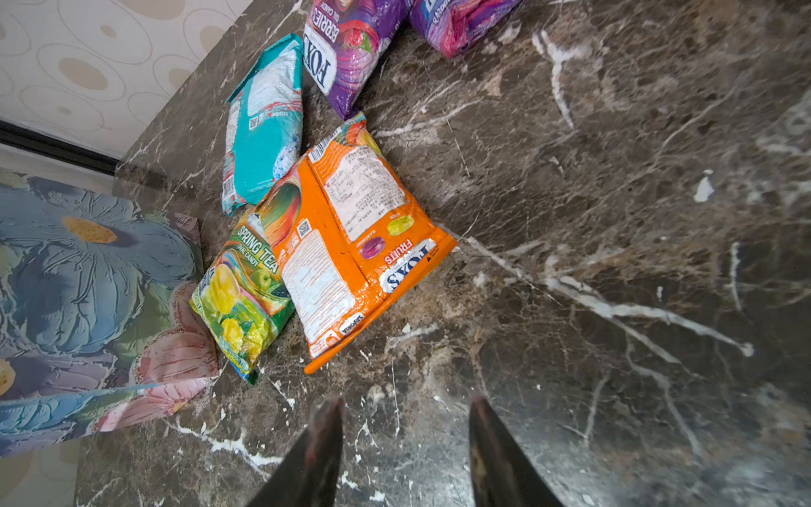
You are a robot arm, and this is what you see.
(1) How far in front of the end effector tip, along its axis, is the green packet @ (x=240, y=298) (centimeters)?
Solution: 14.3 centimeters.
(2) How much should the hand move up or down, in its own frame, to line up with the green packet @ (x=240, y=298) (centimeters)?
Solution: Down 5.8 centimeters.
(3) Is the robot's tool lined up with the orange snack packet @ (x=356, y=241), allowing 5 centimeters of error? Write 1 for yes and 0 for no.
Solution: 1
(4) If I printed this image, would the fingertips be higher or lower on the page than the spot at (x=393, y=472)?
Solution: Higher.
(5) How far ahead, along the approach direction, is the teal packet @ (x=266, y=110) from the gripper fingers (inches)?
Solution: 9.7 inches.
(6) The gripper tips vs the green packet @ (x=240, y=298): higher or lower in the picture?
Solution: Lower.
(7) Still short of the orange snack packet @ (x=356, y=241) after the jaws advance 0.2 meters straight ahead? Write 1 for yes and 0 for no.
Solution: 0
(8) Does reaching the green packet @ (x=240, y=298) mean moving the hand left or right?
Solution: Left.
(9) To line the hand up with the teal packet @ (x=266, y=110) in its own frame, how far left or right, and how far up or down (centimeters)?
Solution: Left 13.2 centimeters, up 7.8 centimeters.
